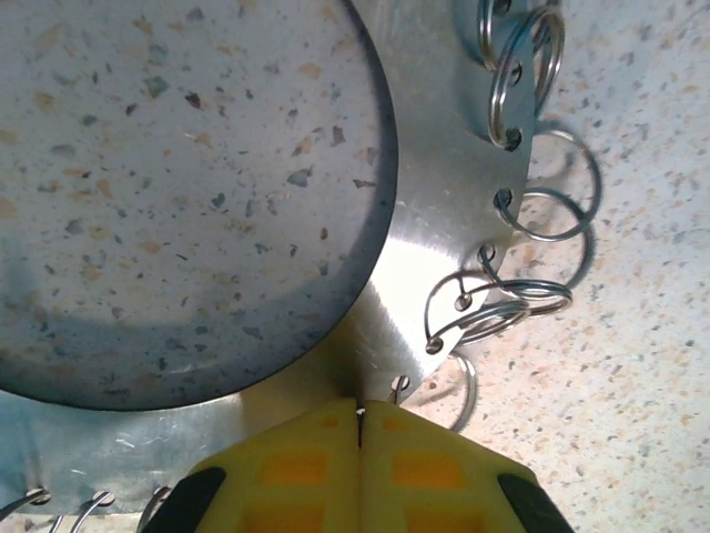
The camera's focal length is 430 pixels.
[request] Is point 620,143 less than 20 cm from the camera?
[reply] Yes
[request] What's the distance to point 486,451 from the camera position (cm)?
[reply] About 7.0 cm
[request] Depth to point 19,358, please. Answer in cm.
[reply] About 7.7 cm
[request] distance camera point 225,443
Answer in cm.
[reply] About 9.5 cm
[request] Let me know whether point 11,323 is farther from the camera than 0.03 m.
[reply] Yes
